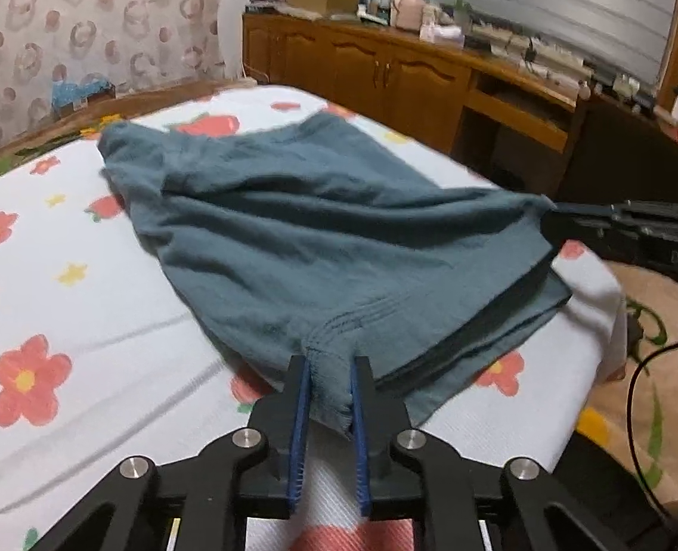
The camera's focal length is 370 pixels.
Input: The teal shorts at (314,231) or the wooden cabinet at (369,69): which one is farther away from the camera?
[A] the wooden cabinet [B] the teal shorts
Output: A
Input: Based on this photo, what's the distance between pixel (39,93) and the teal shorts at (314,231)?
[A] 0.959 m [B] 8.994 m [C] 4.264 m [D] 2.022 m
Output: D
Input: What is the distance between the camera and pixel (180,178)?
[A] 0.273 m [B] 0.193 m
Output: B
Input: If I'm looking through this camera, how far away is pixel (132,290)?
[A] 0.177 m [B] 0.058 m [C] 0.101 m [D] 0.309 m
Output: A
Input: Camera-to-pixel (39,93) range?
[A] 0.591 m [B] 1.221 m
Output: B
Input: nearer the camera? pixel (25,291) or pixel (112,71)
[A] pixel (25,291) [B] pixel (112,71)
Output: A
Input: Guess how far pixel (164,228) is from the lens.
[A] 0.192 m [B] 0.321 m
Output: A
